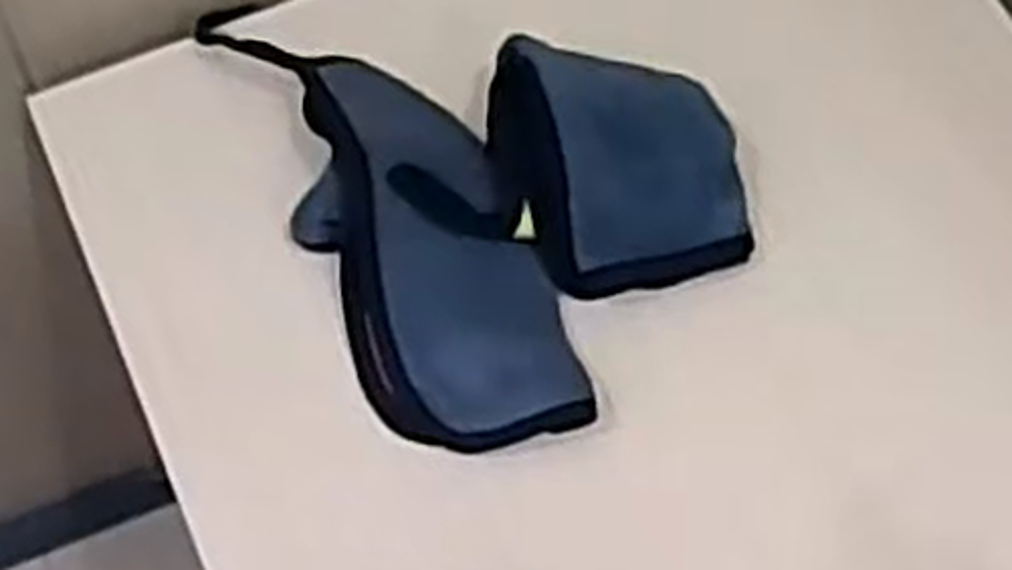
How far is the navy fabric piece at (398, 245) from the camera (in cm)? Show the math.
Edges: (247, 5), (462, 452)
Actual size ≈ 19.4 cm
Apparent size = sqrt((462 - 247)^2 + (452 - 5)^2) = 496 px
Focal length ≈ 1550 px
Distance from the camera = focal length * actual size / apparent size = 1550 * 19.4 / 496 = 60.6 cm
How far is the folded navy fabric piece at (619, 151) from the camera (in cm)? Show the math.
Edges: (488, 153), (737, 153)
Actual size ≈ 9.7 cm
Apparent size = 737 - 488 = 249 px
Distance from the camera = focal length * actual size / apparent size = 1550 * 9.7 / 249 = 60.4 cm
